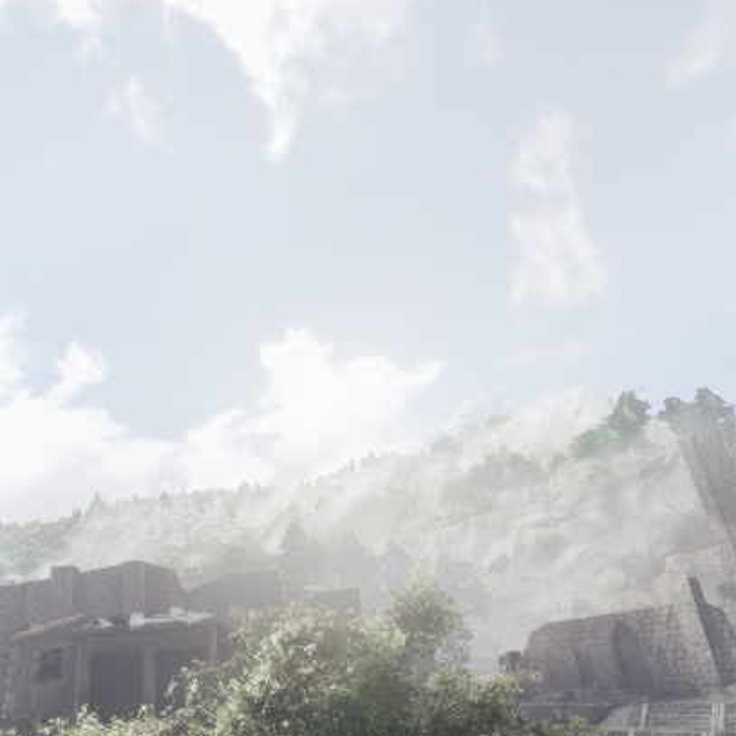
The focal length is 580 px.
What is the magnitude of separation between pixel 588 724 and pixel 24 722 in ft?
101

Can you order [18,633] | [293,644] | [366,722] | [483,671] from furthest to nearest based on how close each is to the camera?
1. [483,671]
2. [18,633]
3. [366,722]
4. [293,644]

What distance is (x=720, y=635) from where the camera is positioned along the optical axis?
108 feet

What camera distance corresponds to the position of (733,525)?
51.4 metres

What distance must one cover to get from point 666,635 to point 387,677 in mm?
35318

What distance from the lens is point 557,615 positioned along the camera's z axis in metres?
75.8

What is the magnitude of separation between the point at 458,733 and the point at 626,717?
1229 inches

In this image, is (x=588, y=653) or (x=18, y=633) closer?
(x=18, y=633)

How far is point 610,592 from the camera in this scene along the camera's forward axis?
76.6 metres

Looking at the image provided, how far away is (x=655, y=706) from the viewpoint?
31.2m

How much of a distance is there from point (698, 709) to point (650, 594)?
47.7m

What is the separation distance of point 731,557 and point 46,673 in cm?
5276

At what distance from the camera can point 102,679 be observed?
814 inches

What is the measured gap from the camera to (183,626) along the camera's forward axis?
20.4 meters

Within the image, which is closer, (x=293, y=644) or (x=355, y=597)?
(x=293, y=644)

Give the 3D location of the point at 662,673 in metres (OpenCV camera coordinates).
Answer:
(17.63, 18.61, 34.63)

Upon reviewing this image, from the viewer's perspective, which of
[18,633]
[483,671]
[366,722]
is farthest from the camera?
[483,671]

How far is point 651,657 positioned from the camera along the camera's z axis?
3530cm

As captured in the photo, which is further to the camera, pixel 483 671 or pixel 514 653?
pixel 483 671

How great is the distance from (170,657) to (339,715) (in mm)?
18207

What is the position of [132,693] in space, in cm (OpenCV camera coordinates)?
(-911, 1262, 2078)

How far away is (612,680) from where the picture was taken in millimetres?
36771

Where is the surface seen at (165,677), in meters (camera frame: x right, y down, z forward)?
(-8.05, 12.29, 21.41)
